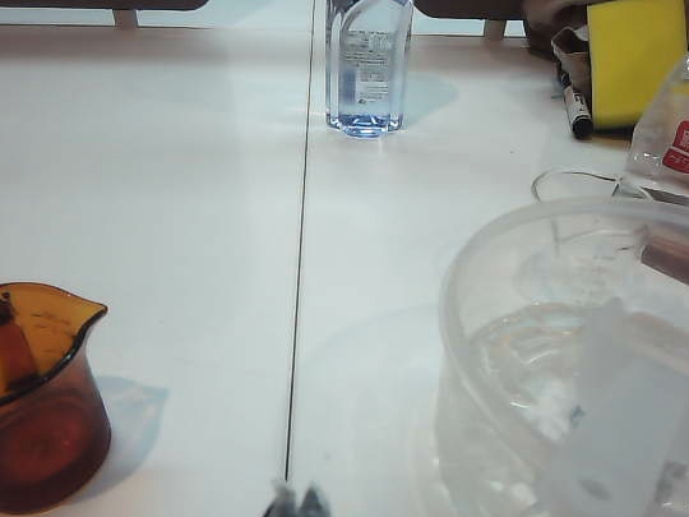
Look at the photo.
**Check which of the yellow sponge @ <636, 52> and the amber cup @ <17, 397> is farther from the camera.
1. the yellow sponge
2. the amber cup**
1. the yellow sponge

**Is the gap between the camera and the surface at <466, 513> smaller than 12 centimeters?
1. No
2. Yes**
1. No

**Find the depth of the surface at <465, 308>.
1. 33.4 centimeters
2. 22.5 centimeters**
2. 22.5 centimeters

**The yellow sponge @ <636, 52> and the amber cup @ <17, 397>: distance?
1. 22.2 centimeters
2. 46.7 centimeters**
2. 46.7 centimeters

